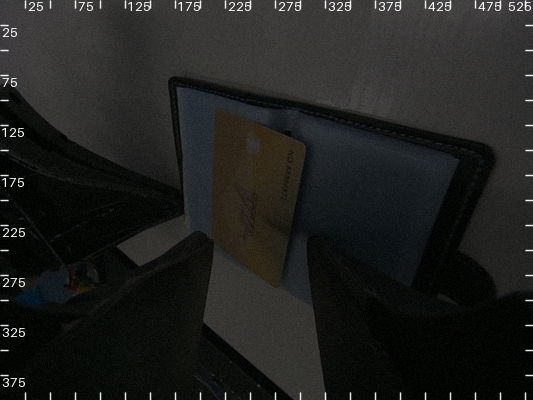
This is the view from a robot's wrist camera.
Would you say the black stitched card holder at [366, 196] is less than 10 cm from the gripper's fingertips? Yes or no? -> Yes
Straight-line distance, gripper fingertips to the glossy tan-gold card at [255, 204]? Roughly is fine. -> Roughly 2 cm
